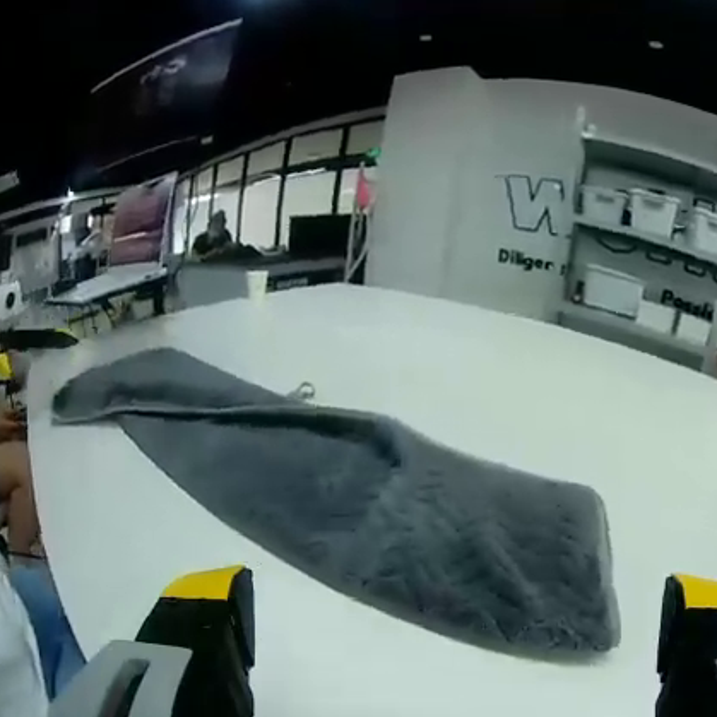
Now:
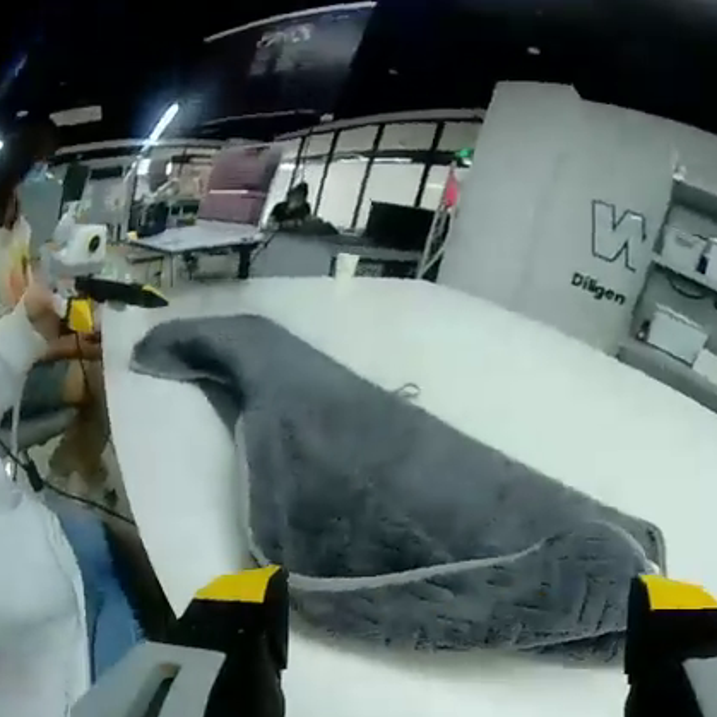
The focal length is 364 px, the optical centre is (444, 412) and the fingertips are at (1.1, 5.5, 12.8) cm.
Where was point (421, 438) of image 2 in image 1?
[336, 441]
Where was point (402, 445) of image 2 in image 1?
[320, 451]
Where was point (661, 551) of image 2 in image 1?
[606, 517]
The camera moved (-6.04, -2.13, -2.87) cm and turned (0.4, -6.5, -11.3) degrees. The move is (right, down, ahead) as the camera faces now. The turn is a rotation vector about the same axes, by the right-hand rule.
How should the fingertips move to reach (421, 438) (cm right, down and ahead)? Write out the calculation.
In image 1: (336, 441)
Lens distortion: too large to triangulate
Depth by eye ≈ 37.2 cm
Right of the camera = (x - centre x) * depth / focal length = (421 - 444) * 37.2 / 364 = -2.4 cm
Down from the camera = (y - centre y) * depth / focal length = (438 - 412) * 37.2 / 364 = 2.7 cm
From the fingertips = (right, down, depth) - fingertips = (-2.4, 2.7, 37.2) - (1.1, 5.5, 12.8) = (-3.5, -2.8, 24.4) cm
Is that point where the fingertips would close? no
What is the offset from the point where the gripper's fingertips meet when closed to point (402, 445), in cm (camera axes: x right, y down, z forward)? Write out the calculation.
In image 1: (320, 451)
Lens distortion: too large to triangulate
Depth by eye ≈ 35.2 cm
Right of the camera = (x - centre x) * depth / focal length = (402 - 444) * 35.2 / 364 = -4.1 cm
Down from the camera = (y - centre y) * depth / focal length = (445 - 412) * 35.2 / 364 = 3.2 cm
From the fingertips = (right, down, depth) - fingertips = (-4.1, 3.2, 35.2) - (1.1, 5.5, 12.8) = (-5.2, -2.3, 22.4) cm
Is that point where the fingertips would close? no
